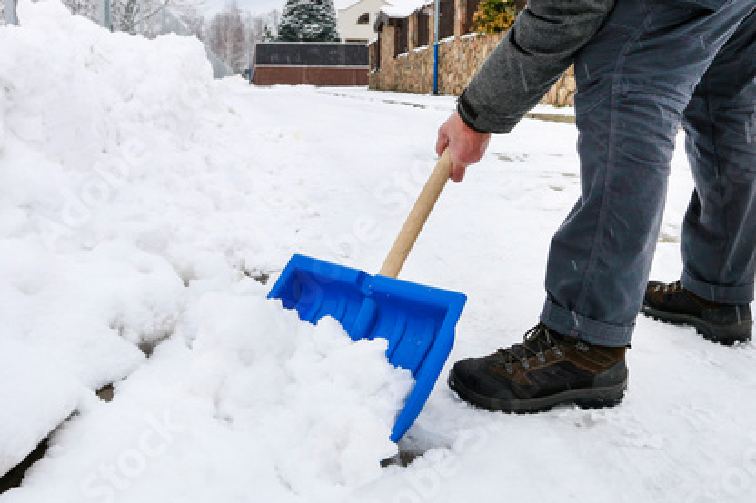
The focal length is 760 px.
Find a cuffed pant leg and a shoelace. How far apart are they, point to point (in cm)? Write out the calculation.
Cuffed pant leg: pixel (618, 167), depth ≈ 131.0 cm
Shoelace: pixel (529, 349), depth ≈ 141.5 cm
Difference in the image plane ≈ 35.7 cm
Depth difference = 141.5 − 131.0 = 10.5 cm
Total distance = √(difference in the image plane² + depth difference²) = √(35.7² + 10.5²) = 37.2 cm
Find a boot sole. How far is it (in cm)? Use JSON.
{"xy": [546, 400], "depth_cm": 136.8}
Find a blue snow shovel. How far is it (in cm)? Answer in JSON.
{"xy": [384, 302], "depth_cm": 143.6}
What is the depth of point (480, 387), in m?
1.376
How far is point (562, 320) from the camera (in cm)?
138.9
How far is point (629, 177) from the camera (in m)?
1.305
